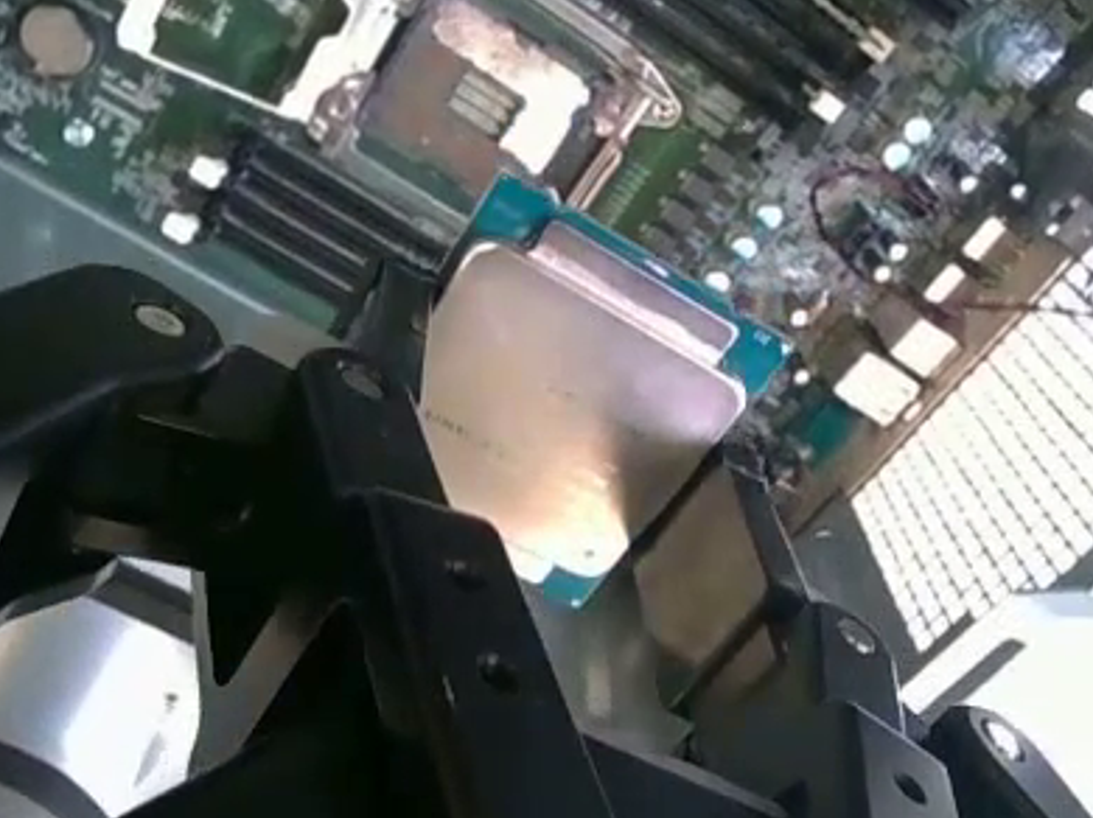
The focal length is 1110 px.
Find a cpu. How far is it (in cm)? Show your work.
Location: (567, 413)
Endpoints: (444, 283), (682, 483)
Span in the image = sqrt((682 - 444)**2 + (483 - 283)**2) = 311 px
True span ~ 4.2 cm
Distance = focal length * true span / span in the image = 1110 * 4.2 / 311 = 15.0 cm
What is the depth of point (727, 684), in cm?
12.4
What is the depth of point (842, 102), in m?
0.313
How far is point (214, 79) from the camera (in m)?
0.327
